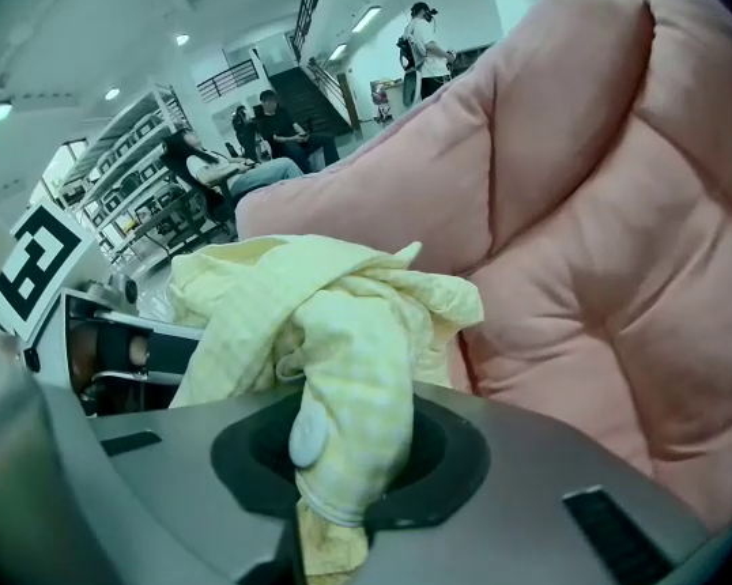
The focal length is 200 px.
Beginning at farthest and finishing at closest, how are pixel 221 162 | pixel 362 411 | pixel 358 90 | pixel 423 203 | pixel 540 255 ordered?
pixel 358 90 → pixel 221 162 → pixel 423 203 → pixel 540 255 → pixel 362 411

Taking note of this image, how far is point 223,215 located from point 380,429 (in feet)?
5.787

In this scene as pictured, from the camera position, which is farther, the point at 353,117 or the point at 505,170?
the point at 353,117

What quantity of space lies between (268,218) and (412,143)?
210 millimetres

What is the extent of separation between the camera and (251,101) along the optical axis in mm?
2830

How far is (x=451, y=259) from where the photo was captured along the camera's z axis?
230 millimetres

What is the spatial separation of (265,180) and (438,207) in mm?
1550

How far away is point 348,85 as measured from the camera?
306.1cm

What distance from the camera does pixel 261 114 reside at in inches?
66.87

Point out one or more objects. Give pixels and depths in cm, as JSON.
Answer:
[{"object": "cloth", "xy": [344, 378], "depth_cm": 8.1}]

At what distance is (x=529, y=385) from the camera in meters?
0.144

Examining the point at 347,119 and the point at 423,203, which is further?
the point at 347,119

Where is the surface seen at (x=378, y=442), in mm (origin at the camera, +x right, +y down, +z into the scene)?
(5, 59, 73)

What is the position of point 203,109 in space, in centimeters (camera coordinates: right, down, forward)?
(-200.6, -220.2, 151.8)

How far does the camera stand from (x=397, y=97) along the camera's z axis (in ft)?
9.689

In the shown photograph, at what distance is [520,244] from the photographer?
0.611 ft

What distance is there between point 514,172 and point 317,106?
526.6 centimetres

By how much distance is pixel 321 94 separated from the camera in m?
3.303
